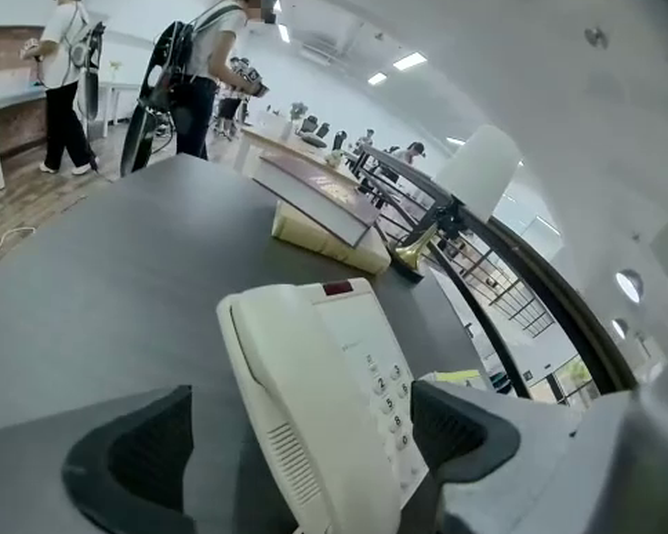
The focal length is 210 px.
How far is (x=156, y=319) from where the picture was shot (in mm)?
137

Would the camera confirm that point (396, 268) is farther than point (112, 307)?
Yes

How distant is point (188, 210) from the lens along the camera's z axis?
263mm

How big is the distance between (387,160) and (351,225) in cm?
157.0

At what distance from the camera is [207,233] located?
9.84 inches

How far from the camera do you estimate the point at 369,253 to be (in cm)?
37.6

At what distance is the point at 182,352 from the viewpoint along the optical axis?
0.435ft

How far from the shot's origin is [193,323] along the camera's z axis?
0.156 meters

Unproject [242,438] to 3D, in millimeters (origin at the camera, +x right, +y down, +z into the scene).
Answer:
(-63, 123, 111)

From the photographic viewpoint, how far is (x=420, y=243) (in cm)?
51.0

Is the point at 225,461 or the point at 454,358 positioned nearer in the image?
the point at 225,461

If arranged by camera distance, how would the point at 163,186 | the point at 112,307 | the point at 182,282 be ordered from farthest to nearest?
the point at 163,186 > the point at 182,282 > the point at 112,307

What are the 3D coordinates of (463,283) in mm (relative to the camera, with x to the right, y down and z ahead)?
(440, 50, 666)

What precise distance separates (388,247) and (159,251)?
49.1 cm

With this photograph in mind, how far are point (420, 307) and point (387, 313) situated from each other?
12.9 cm

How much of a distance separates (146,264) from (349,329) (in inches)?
8.45

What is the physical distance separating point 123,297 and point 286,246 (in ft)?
0.767

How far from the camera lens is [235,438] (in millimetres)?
109

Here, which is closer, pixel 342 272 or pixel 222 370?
pixel 222 370

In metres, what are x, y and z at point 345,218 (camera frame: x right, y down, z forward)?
(0.019, -0.074, 0.321)

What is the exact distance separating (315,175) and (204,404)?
37.9cm

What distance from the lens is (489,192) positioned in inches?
15.01

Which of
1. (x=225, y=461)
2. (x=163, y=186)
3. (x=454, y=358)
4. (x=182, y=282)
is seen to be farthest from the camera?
(x=454, y=358)
